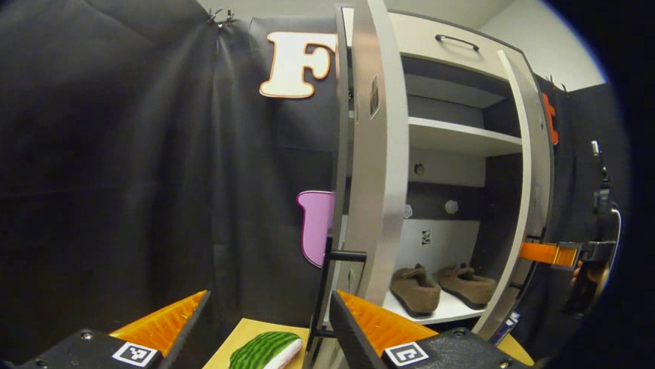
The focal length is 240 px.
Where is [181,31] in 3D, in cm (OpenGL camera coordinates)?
(-36.5, 49.3, -44.1)

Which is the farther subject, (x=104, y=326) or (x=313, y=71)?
(x=313, y=71)

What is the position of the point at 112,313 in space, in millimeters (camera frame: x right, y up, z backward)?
(-386, -288, -249)

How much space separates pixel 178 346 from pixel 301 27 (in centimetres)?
95.3

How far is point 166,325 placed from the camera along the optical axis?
3.01 inches

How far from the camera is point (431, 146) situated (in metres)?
0.623

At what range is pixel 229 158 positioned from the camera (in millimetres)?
691

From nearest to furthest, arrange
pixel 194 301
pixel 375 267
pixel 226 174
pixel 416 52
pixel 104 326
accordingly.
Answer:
pixel 194 301 → pixel 375 267 → pixel 104 326 → pixel 416 52 → pixel 226 174

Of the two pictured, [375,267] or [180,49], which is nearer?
[375,267]

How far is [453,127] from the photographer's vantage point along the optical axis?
0.424 meters

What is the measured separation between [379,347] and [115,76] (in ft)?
1.756

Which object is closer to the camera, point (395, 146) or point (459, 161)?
point (395, 146)

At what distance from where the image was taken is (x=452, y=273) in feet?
1.828

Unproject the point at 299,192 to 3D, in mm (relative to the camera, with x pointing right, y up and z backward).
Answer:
(-83, -28, -716)

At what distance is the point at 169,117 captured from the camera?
46.2cm

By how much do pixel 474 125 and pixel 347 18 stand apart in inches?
21.45

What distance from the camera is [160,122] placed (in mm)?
427

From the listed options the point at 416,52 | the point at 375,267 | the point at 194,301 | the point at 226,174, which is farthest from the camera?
the point at 226,174

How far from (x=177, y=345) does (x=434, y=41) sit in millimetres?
641

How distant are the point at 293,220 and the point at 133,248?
463 mm

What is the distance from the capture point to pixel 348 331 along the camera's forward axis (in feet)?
0.337

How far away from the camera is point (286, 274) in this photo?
72.1 centimetres

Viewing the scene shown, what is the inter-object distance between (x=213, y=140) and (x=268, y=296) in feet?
2.033
